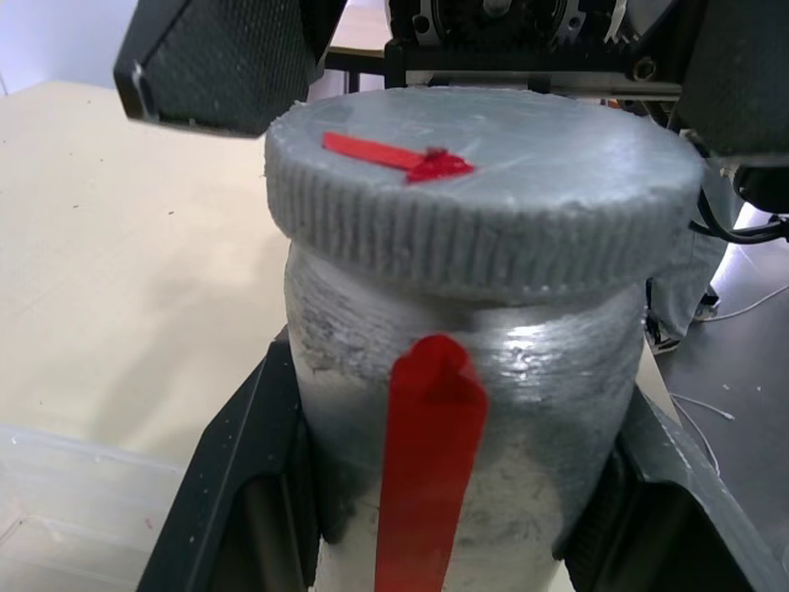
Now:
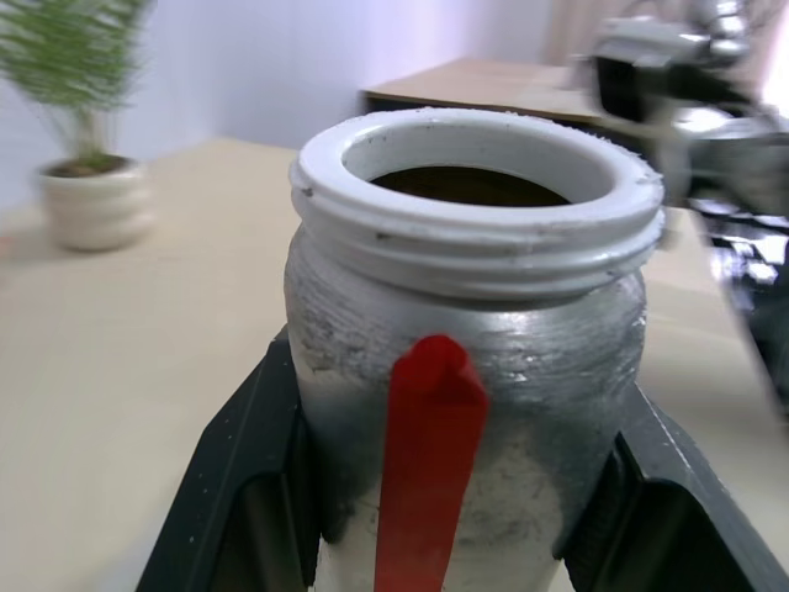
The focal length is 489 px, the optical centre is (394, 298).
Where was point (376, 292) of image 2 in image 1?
moved
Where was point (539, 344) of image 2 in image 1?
moved
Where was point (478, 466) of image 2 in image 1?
on the gripper
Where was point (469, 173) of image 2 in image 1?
moved
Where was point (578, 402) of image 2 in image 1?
on the gripper
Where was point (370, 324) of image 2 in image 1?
moved
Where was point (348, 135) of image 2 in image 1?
moved
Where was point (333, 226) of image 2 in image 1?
moved
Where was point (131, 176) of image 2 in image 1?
out of view
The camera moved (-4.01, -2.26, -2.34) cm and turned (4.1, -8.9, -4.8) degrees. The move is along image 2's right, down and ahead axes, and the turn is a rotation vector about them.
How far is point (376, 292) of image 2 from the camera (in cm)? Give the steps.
In image 1: it moved, so can't triangulate
Depth by eye ≈ 5.5 cm
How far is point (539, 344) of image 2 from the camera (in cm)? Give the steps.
In image 1: it moved, so can't triangulate
Depth by eye ≈ 5.4 cm
